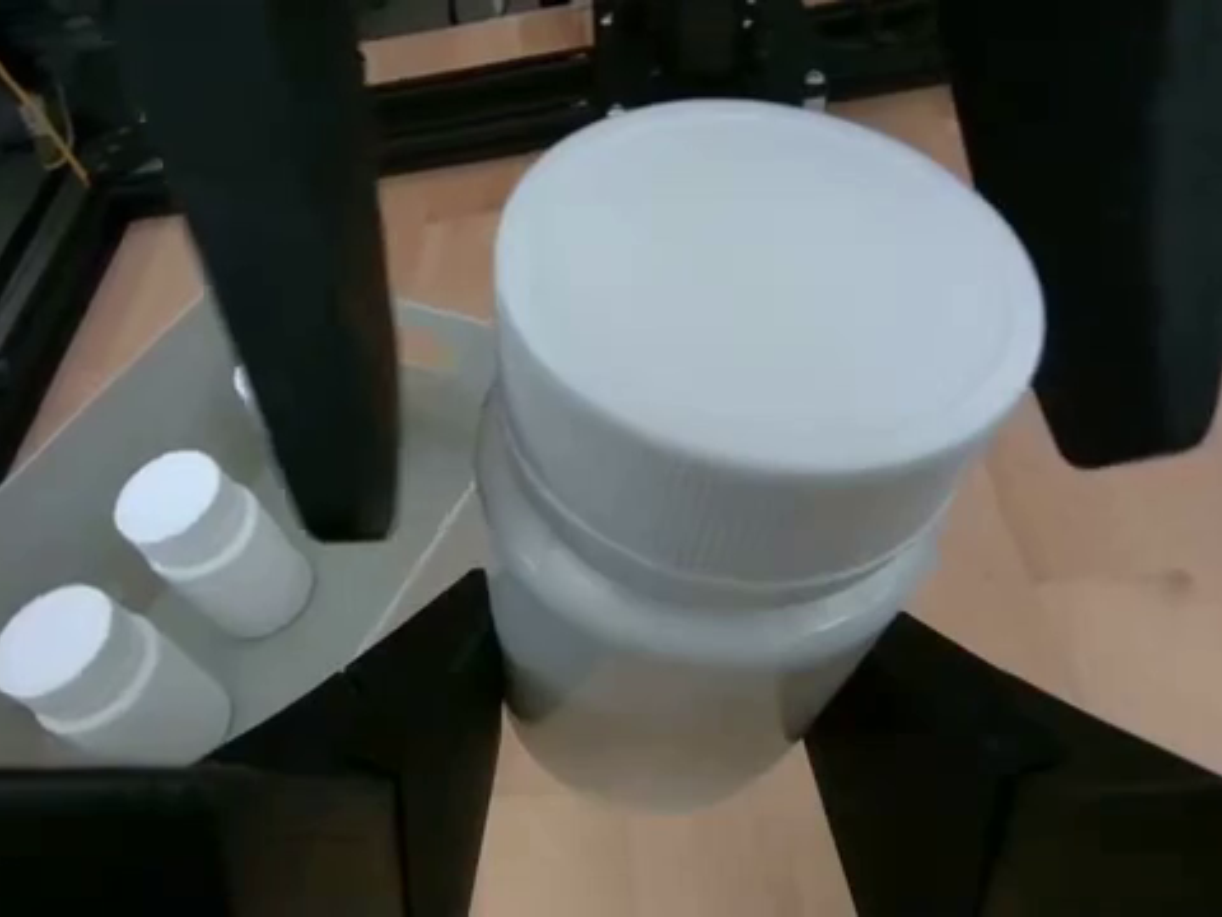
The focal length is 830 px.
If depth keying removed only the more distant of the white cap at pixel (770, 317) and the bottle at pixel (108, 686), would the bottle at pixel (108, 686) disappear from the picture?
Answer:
yes
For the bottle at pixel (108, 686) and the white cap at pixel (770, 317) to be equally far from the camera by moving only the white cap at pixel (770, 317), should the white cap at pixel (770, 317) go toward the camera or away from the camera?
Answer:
away from the camera
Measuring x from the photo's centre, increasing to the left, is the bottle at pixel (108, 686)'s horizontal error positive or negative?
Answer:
positive
